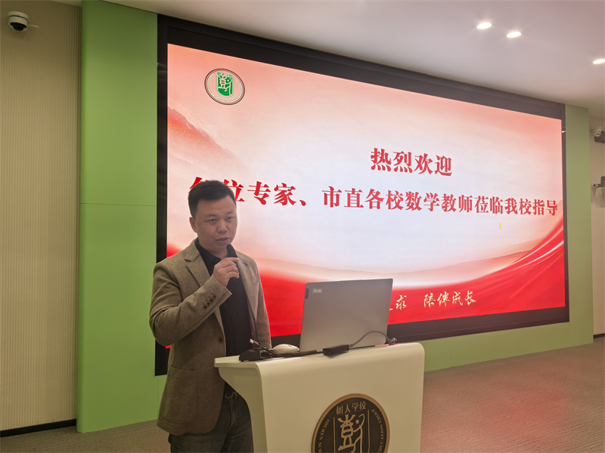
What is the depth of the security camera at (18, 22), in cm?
353.0
